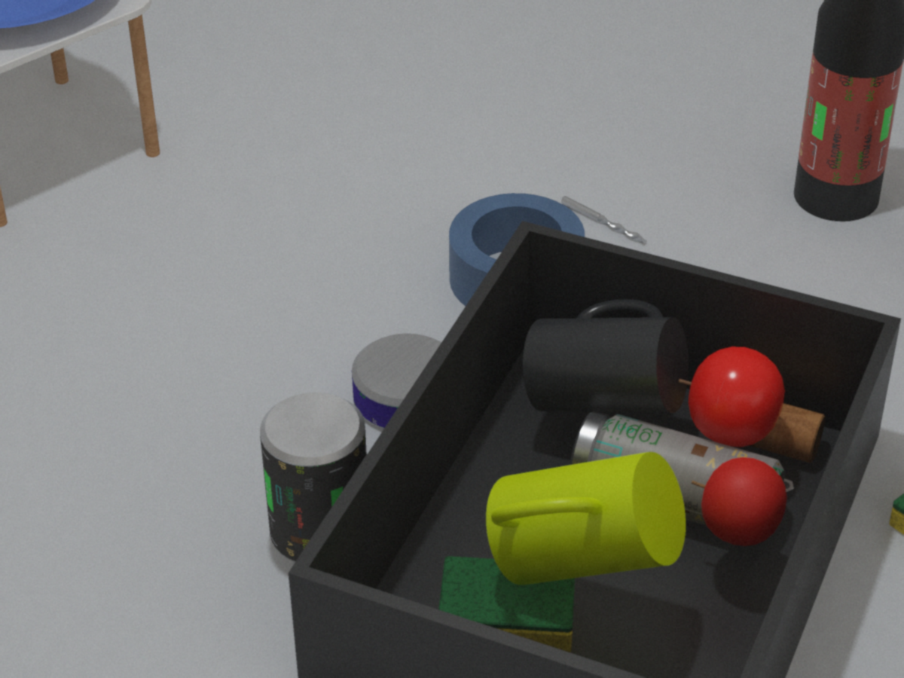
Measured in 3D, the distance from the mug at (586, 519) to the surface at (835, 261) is 0.51 m.
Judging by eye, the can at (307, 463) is 1.33 m from the camera.
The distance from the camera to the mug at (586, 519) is 1.26 m.
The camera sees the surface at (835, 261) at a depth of 1.66 m.
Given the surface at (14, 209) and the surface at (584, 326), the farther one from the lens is the surface at (14, 209).
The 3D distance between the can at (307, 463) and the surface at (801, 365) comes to 0.40 m.
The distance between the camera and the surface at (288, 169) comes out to 1.76 m.
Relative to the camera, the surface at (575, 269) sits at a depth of 1.50 m.
